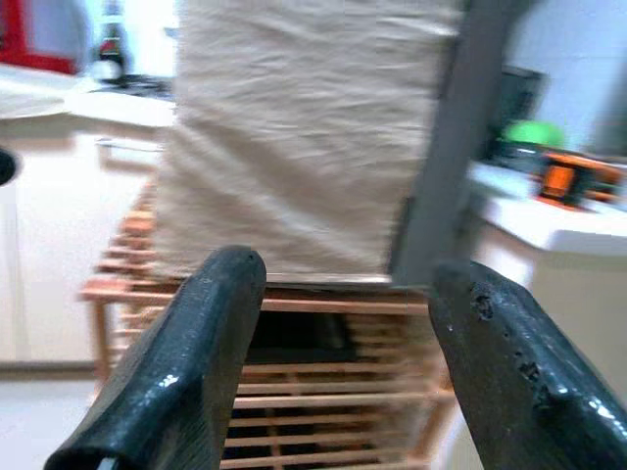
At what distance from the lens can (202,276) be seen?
0.077 metres

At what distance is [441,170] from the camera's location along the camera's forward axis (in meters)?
0.520

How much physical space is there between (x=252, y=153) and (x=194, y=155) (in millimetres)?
65

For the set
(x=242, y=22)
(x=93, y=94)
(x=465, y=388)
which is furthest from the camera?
(x=93, y=94)

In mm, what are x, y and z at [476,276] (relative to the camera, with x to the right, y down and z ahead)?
(34, 9, 81)

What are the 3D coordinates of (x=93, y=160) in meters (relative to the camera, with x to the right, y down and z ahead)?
(-0.501, -0.162, 0.900)

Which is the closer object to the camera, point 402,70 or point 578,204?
point 402,70

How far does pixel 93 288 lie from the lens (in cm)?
48.2

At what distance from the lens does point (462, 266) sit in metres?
0.087

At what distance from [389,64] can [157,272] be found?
372 mm

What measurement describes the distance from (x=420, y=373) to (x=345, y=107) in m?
0.557

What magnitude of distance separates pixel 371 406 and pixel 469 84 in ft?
2.215

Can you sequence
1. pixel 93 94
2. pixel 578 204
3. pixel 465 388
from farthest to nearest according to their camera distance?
1. pixel 93 94
2. pixel 578 204
3. pixel 465 388

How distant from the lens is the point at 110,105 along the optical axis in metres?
0.865

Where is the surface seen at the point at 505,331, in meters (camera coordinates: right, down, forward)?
(0.033, 0.017, 0.068)

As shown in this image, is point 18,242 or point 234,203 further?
point 18,242

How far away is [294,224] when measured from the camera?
0.501 meters

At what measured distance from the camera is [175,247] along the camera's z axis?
1.591ft

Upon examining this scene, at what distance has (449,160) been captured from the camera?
51.6cm

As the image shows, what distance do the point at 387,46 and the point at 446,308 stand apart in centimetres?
41.4

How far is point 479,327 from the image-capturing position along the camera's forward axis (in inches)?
2.99

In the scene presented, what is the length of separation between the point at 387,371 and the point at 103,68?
1094 millimetres

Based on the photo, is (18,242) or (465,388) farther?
(18,242)
